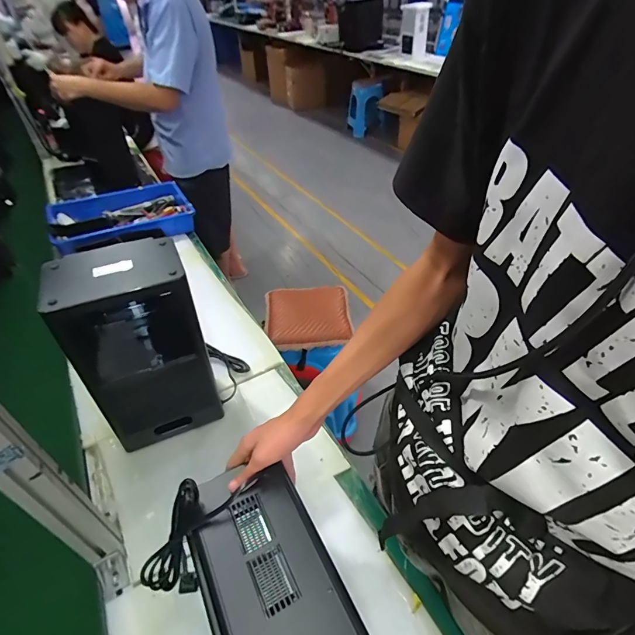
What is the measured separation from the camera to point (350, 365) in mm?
466

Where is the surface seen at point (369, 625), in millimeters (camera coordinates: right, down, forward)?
(74, 432, 551)

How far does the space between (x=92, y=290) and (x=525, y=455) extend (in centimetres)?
55.0

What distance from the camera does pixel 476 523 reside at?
341 millimetres

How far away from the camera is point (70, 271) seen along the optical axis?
1.902 feet

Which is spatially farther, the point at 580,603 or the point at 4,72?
the point at 4,72

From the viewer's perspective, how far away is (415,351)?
0.471m

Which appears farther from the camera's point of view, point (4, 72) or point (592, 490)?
point (4, 72)

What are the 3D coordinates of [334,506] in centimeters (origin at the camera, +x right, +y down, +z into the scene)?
(3.0, 32.9, 68.2)

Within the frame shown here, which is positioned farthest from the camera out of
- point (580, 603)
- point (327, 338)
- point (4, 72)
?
point (4, 72)

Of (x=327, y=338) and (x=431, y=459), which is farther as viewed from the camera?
(x=327, y=338)

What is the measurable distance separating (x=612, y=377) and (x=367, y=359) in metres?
0.277

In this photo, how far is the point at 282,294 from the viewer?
141.4 cm

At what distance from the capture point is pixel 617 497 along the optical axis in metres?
0.224

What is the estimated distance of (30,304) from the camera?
1.219m

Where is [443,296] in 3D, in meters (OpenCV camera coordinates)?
(0.140, -0.023, 0.436)

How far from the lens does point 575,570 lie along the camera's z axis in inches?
12.19

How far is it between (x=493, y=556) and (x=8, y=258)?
1.388 m

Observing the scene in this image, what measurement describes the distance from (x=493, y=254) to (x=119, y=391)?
603 mm

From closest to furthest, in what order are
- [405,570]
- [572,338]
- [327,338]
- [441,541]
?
1. [572,338]
2. [441,541]
3. [405,570]
4. [327,338]

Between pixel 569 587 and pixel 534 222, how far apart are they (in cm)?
29.1

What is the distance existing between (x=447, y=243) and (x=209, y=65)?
1.542 m

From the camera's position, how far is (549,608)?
0.321 metres
